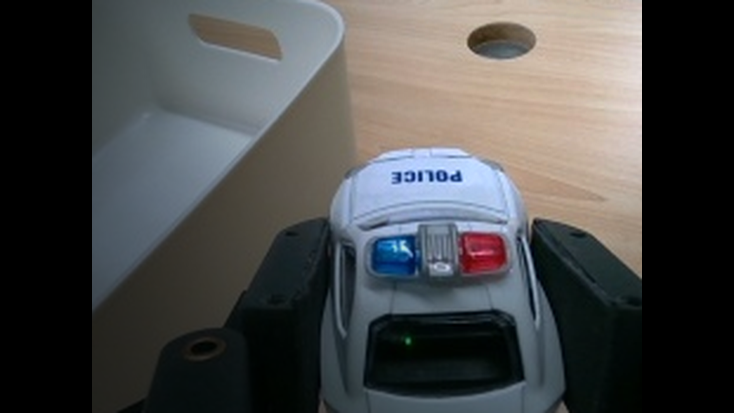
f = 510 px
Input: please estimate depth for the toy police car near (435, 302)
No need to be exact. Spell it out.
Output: Eight centimetres
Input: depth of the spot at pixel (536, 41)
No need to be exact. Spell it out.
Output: Thirty-eight centimetres
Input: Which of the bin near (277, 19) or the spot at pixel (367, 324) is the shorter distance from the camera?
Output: The spot at pixel (367, 324)
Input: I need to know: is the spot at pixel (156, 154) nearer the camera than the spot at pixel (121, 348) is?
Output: No
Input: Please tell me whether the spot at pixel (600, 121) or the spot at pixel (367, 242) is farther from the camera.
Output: The spot at pixel (600, 121)
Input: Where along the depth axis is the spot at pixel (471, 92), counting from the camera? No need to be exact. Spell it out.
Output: Thirty-five centimetres
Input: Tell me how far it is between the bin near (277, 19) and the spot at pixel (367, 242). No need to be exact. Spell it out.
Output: Twenty-two centimetres
